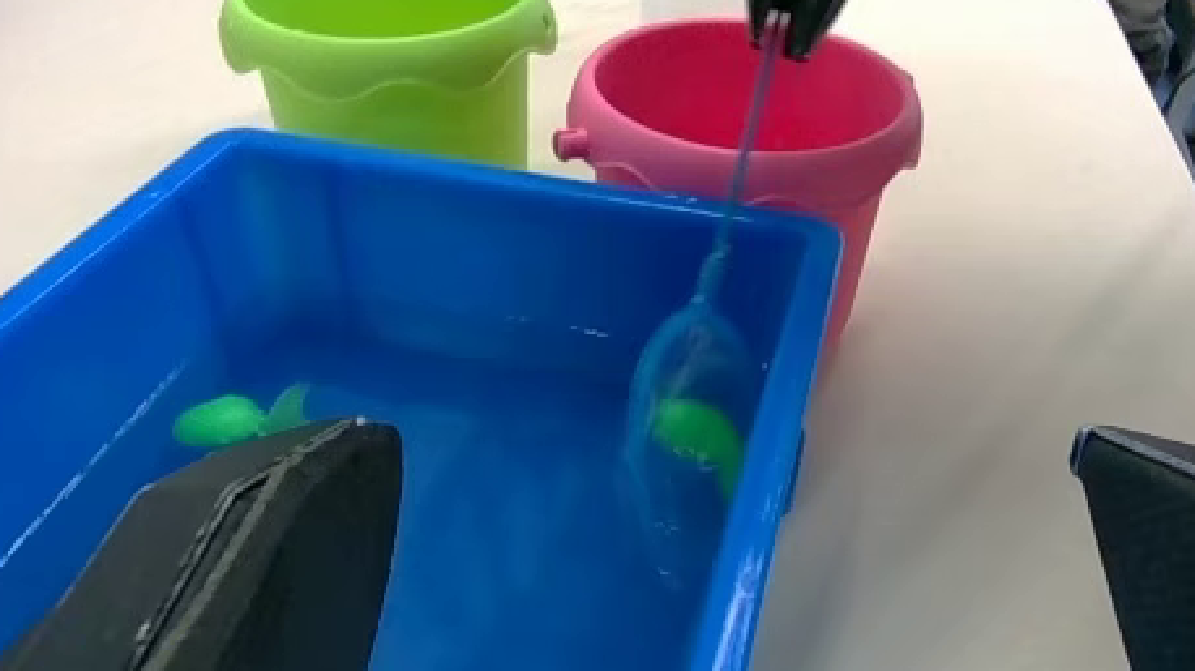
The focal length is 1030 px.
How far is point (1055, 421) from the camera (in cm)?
35.6
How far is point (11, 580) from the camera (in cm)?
24.5
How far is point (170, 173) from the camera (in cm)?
29.1
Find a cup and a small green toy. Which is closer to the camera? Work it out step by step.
Cup: pixel (390, 45), depth ≈ 34.0 cm
Small green toy: pixel (223, 424), depth ≈ 28.5 cm
Comparison: 28.5 < 34.0
Answer: small green toy
